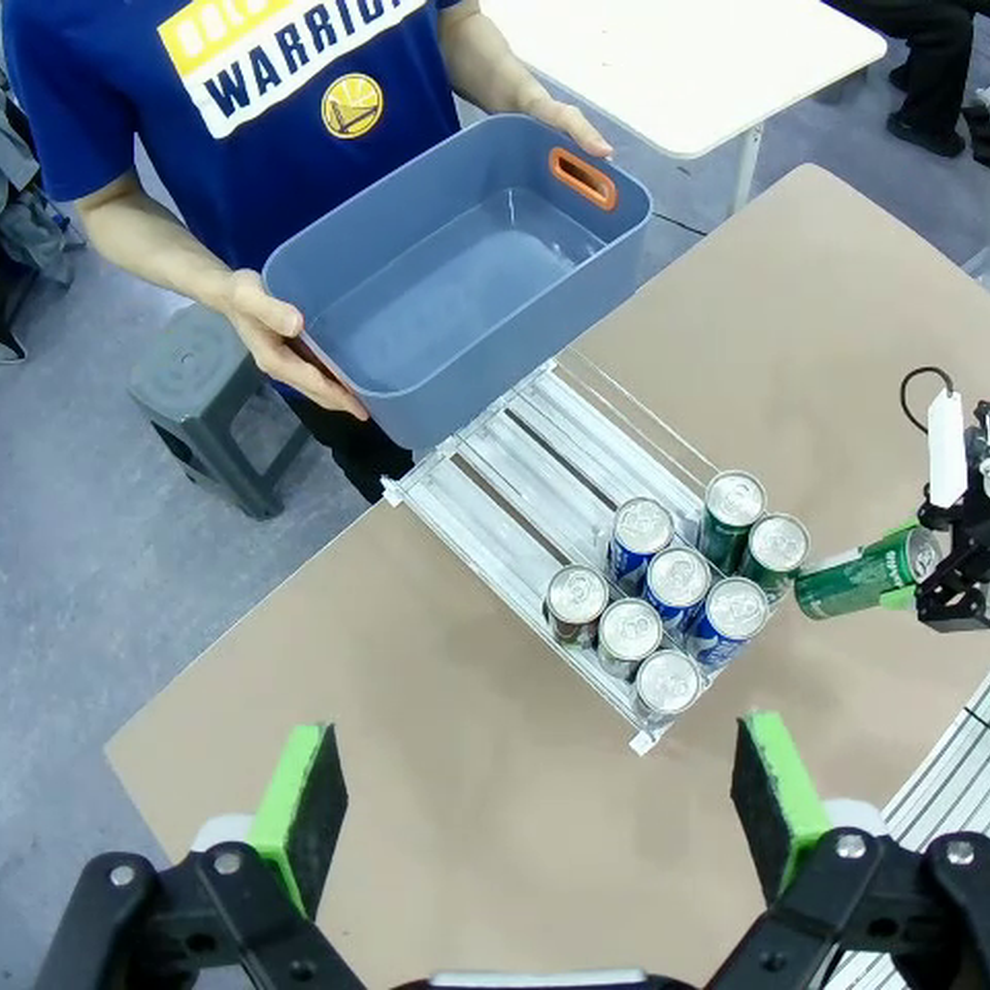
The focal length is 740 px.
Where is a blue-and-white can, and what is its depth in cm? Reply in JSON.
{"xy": [735, 613], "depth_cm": 57.8}
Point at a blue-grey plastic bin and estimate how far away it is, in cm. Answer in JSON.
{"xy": [469, 267], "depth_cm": 64.5}
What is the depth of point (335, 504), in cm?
177.2
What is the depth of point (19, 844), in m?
1.424
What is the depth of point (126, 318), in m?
2.037
